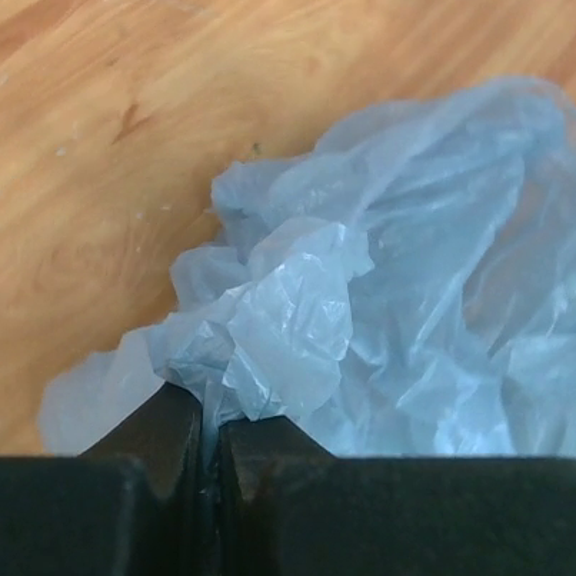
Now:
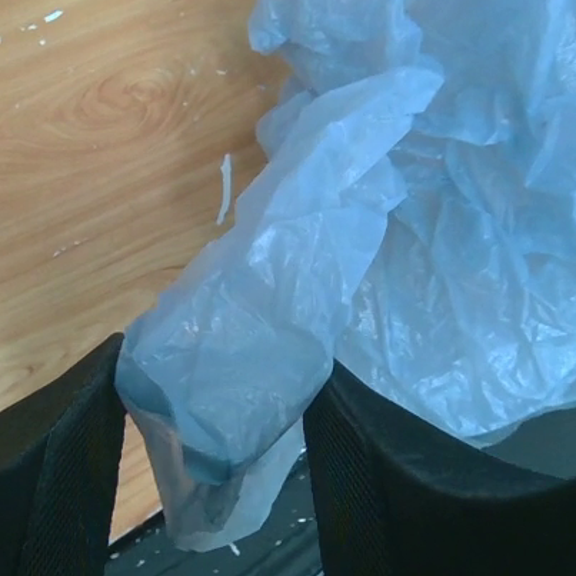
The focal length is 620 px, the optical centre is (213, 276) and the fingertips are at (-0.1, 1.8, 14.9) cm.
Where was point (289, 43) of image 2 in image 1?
[241, 212]
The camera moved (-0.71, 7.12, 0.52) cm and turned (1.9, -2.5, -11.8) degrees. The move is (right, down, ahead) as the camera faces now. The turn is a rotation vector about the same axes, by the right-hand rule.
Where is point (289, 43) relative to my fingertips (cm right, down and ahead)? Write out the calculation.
Match in image 1: (241, 212)
Lens distortion: small
Corrected for the turn = (241, 212) rotated by (-1.9, 2.5, 11.8) degrees = (278, 242)
Shift in y = 242 - 43 = 199 px
Pixels from centre = 242 - 276 = -34 px
Depth = (focal length * move down - pixels from centre * move ahead) / shift = (620 * 7.12 - (-34) * 0.52) / 199 = (4414.4 - (-17.68)) / 199 = 4432.08 / 199 = 22.3 cm
Right of the camera = (x - centre x) * depth / focal length = (289 - 213) * 22.3 / 620 = 2.7 cm
Down from the camera = (y - centre y) * depth / focal length = (43 - 276) * 22.3 / 620 = -8.4 cm
Offset = (right, down, depth) - fingertips = (2.7, -8.4, 22.3) - (-0.1, 1.8, 14.9) = (2.8, -10.2, 7.4) cm
Between the fingers? no
